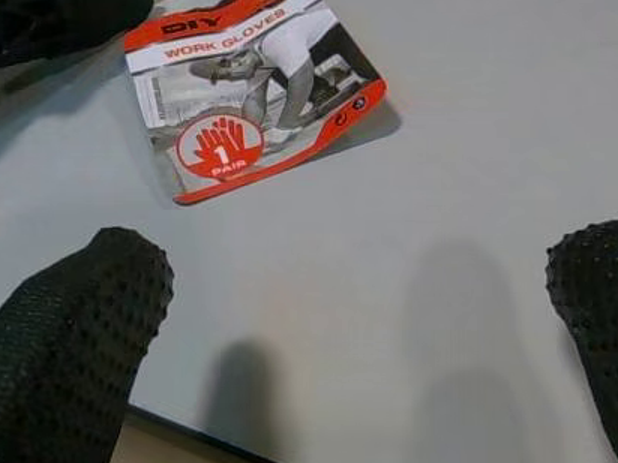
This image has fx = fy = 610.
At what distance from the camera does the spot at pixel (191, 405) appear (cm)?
13.5 centimetres
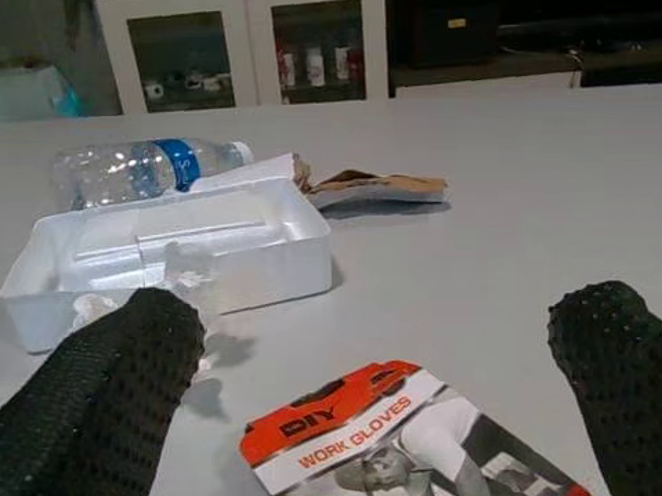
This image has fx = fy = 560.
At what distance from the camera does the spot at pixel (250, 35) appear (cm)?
135.6 centimetres
